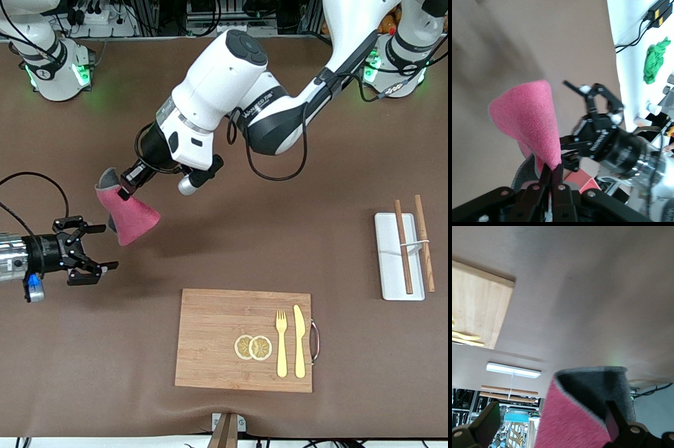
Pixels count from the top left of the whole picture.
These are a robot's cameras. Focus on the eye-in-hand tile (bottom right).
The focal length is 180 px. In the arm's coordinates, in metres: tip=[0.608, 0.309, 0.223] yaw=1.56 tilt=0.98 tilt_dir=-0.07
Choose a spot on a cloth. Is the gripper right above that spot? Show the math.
Cloth: at (575, 415)
Where the gripper would land: (568, 245)
Error right in the image: about 0.024 m
Error up in the image: about -0.050 m
Image right, in the arm's axes = (cos(yaw), sin(yaw)) = (cos(1.56), sin(1.56)) = (0.011, 1.000)
Image up, in the arm's axes = (-sin(yaw), cos(yaw)) = (-1.000, 0.011)
Move = error right * image right + error up * image up = 0.024 * (0.011, 1.000) + (-0.050) * (-1.000, 0.011) = (0.050, 0.023) m
New position = tip + move = (0.608, 0.309) + (0.050, 0.023) = (0.658, 0.332) m
Length of the move = sqrt(0.050^2 + 0.023^2) = 0.055 m
Lined up (within 0.02 m)? 0.055 >= 0.02, so no
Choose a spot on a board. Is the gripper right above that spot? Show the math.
Board: at (458, 314)
Where the gripper would land: (568, 245)
Error right in the image: about -0.256 m
Error up in the image: about -0.173 m
Image right, in the arm's axes = (cos(yaw), sin(yaw)) = (cos(1.56), sin(1.56)) = (0.011, 1.000)
Image up, in the arm's axes = (-sin(yaw), cos(yaw)) = (-1.000, 0.011)
Move = error right * image right + error up * image up = -0.256 * (0.011, 1.000) + (-0.173) * (-1.000, 0.011) = (0.170, -0.258) m
New position = tip + move = (0.608, 0.309) + (0.170, -0.258) = (0.778, 0.051) m
Length of the move = sqrt(0.170^2 + (-0.258)^2) = 0.309 m
Lined up (within 0.02 m)? 0.309 >= 0.02, so no
